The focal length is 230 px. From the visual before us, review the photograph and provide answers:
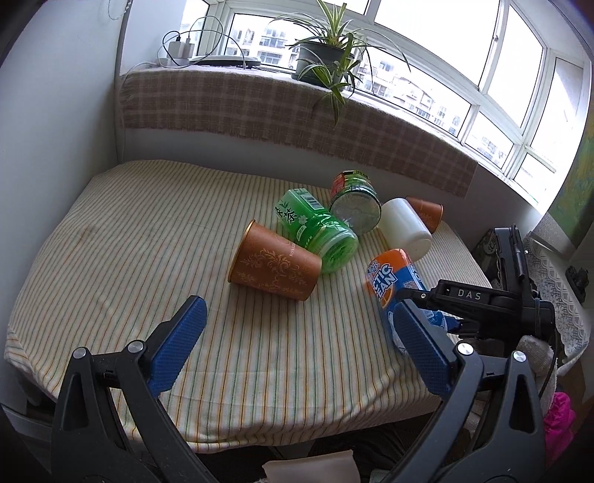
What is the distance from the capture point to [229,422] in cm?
14.0

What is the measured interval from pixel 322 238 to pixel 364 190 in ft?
0.394

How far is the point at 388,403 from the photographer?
180 mm

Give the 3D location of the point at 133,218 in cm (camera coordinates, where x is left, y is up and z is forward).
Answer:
(24.1, 2.7, 27.5)

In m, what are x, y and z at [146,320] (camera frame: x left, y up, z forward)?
(0.153, -0.085, 0.183)

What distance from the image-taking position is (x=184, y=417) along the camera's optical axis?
0.429ft

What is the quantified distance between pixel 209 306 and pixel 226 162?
0.348m

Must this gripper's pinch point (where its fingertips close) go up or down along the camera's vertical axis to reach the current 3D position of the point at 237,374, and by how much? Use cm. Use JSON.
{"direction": "down", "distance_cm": 9.1}

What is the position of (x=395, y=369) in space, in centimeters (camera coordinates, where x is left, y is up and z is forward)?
(-11.2, -15.1, 21.2)

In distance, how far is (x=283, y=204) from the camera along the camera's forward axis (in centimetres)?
32.0

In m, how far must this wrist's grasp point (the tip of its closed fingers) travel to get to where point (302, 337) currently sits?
0.117

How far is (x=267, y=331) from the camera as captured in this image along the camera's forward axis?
219 mm

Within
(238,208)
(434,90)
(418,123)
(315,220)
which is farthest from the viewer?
(434,90)

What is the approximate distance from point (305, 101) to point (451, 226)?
0.609 metres

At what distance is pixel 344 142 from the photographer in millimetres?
454

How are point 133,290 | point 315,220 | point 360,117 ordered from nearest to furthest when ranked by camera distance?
point 133,290, point 315,220, point 360,117

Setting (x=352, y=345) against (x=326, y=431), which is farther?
(x=352, y=345)

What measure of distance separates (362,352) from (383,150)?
42.5 centimetres

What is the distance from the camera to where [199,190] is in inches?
14.31

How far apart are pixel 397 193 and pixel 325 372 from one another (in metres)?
0.490

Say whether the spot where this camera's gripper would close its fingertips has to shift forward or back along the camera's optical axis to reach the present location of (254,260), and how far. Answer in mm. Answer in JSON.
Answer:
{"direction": "forward", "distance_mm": 82}

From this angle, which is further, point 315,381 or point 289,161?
point 289,161

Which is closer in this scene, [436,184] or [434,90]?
[436,184]

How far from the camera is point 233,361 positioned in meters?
0.185

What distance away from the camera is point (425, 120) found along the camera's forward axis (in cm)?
112.4

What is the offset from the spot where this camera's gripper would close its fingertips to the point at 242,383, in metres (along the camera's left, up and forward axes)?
(0.049, -0.097, 0.041)

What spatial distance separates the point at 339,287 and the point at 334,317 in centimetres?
4.8
